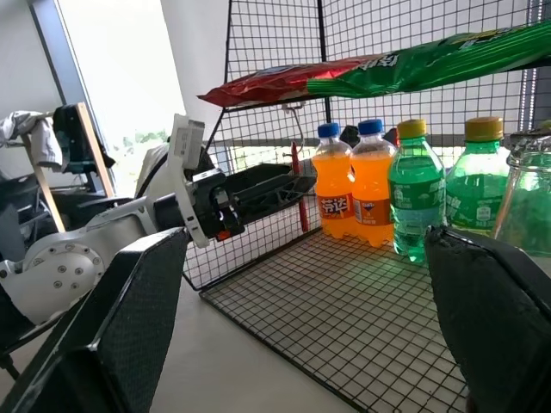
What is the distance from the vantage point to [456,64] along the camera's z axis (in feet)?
0.550

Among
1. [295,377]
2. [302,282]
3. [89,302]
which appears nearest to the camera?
[89,302]

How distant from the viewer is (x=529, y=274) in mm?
65

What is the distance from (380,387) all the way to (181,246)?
0.216 meters

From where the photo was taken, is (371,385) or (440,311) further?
(371,385)

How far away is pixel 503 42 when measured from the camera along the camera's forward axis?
0.153 meters

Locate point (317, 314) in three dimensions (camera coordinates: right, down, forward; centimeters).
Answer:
(4.3, 10.8, 33.0)

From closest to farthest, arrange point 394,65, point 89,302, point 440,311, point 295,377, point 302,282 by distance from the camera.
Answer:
point 89,302 < point 440,311 < point 394,65 < point 295,377 < point 302,282

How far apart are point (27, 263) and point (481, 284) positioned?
30.2 cm

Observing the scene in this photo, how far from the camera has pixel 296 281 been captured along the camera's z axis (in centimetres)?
39.1

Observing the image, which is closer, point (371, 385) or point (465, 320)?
point (465, 320)

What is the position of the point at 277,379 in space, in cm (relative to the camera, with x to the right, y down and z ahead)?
(0.3, 14.1, 26.8)

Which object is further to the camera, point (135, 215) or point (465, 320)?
point (135, 215)

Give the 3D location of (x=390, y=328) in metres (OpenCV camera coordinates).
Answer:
(0.103, 0.110, 0.297)

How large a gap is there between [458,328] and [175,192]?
0.789ft

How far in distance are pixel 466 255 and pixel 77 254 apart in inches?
10.83

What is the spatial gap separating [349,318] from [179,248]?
0.854 ft

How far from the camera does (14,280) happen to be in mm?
250

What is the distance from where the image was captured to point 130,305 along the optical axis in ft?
0.212

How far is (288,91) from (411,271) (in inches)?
9.29

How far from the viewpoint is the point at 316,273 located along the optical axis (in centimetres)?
40.2

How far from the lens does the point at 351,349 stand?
0.280 meters

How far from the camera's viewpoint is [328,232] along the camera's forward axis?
484 mm
